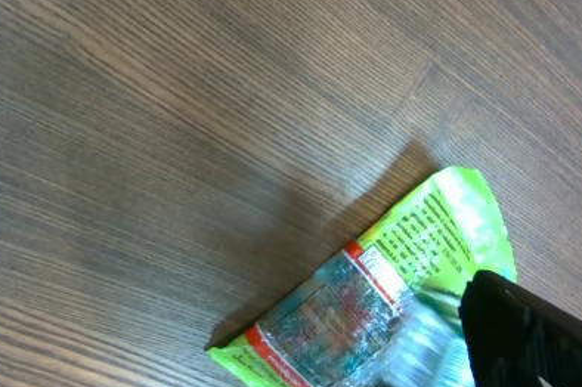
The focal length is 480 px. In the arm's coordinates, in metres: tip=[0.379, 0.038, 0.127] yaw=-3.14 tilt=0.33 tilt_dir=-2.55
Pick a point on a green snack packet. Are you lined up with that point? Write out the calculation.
Green snack packet: at (316, 346)
Going straight down, the gripper lands at: (144, 120)
Gap right in the image ≈ 0.090 m
Gap up in the image ≈ -0.134 m
Image right, in the arm's axes = (cos(yaw), sin(yaw)) = (cos(-3.14), sin(-3.14)) = (-1.000, -0.002)
Image up, in the arm's axes = (-sin(yaw), cos(yaw)) = (0.002, -1.000)
Move = gap right × image right + gap up × image up = 0.090 × (-1.000, -0.002) + (-0.134) × (0.002, -1.000) = (-0.090, 0.134) m
New position = tip + move = (0.379, 0.038) + (-0.090, 0.134) = (0.289, 0.172) m
Distance to move = √((-0.090)² + 0.134²) = 0.161 m
Lined up (within 0.02 m)? 0.161 ≥ 0.02, so no
